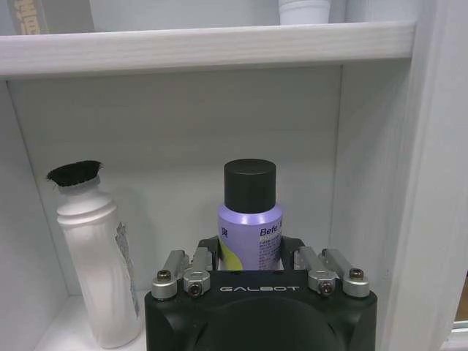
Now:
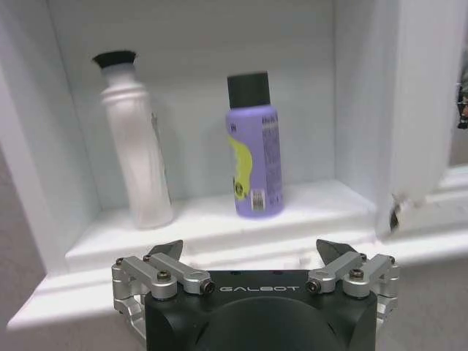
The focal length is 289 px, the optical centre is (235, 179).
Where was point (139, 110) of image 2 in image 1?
[99, 233]
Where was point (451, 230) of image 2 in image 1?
out of view
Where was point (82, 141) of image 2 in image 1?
[47, 232]
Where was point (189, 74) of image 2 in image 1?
[168, 166]
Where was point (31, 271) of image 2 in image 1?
out of view
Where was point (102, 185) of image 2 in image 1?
[69, 273]
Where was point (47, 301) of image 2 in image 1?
out of view
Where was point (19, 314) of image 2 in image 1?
out of view
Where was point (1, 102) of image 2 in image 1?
out of view
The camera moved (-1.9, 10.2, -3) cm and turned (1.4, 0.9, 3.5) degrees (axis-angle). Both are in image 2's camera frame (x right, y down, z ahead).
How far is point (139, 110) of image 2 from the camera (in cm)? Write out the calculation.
In image 1: (99, 233)
Lens distortion: small
Corrected for the turn = (99, 233) rotated by (-1.4, -0.9, -3.5) degrees = (97, 249)
Shift in y = 249 − 110 = 139 px
Pixels from centre = 249 − 179 = 70 px
Depth = (focal length × move down − pixels from centre × move ahead) / shift = (289 × 10.2 − 70 × (-3)) / 139 = (2947.8 − (-210)) / 139 = 3157.8 / 139 = 22.7 cm
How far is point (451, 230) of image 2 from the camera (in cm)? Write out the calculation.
In image 1: out of view, so can't triangulate
Depth by eye ≈ 23.2 cm
